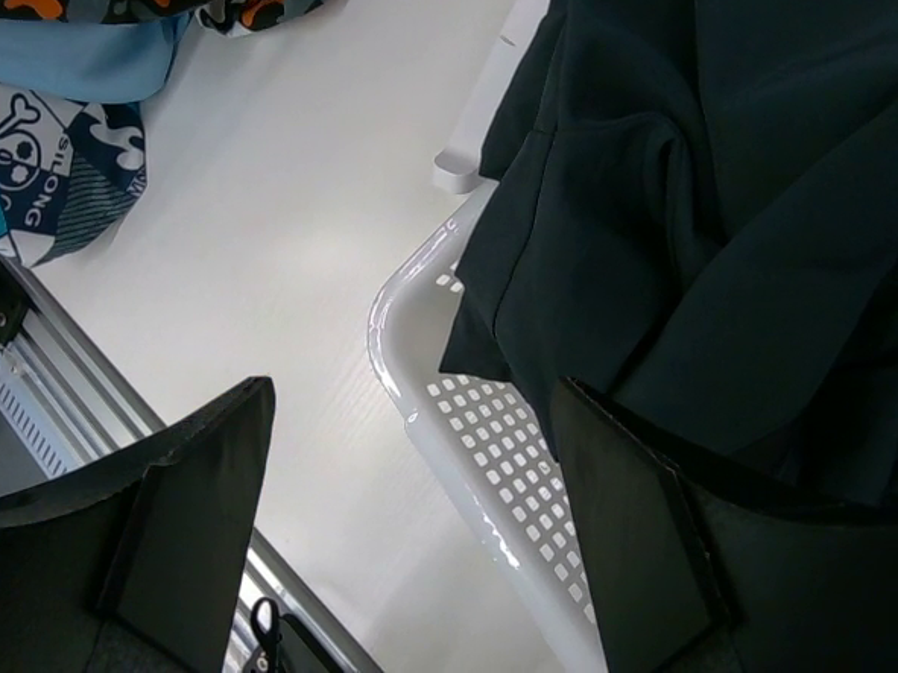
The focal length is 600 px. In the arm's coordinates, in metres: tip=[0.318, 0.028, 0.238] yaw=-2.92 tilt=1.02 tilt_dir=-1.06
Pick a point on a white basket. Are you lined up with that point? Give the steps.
White basket: pixel (474, 429)
Going straight down, the gripper lands at: (526, 380)
Gap right in the picture ≈ -0.037 m
Gap up in the picture ≈ -0.025 m
Picture right, in the arm's axes = (cos(yaw), sin(yaw)) = (cos(-2.92), sin(-2.92)) = (-0.976, -0.220)
Picture up, in the arm's axes = (-sin(yaw), cos(yaw)) = (0.220, -0.976)
Move = gap right · picture right + gap up · picture up = -0.037 · (-0.976, -0.220) + (-0.025) · (0.220, -0.976) = (0.031, 0.033) m
Target = tip + move = (0.318, 0.028) + (0.031, 0.033) = (0.349, 0.061) m
Distance to move = √(0.031² + 0.033²) = 0.045 m
Lined up (within 0.02 m)? 0.045 ≥ 0.02, so no
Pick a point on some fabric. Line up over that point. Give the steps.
Fabric: pixel (682, 248)
Going straight down, the gripper lands at: (526, 380)
Gap right in the picture ≈ 0.063 m
Gap up in the picture ≈ 0.047 m
Picture right, in the arm's axes = (cos(yaw), sin(yaw)) = (cos(-2.92), sin(-2.92)) = (-0.976, -0.220)
Picture up, in the arm's axes = (-sin(yaw), cos(yaw)) = (0.220, -0.976)
Move = gap right · picture right + gap up · picture up = 0.063 · (-0.976, -0.220) + 0.047 · (0.220, -0.976) = (-0.051, -0.060) m
Target = tip + move = (0.318, 0.028) + (-0.051, -0.060) = (0.267, -0.032) m
Distance to move = √((-0.051)² + (-0.060)²) = 0.079 m
Already lined up (within 0.02 m)? 0.079 ≥ 0.02, so no
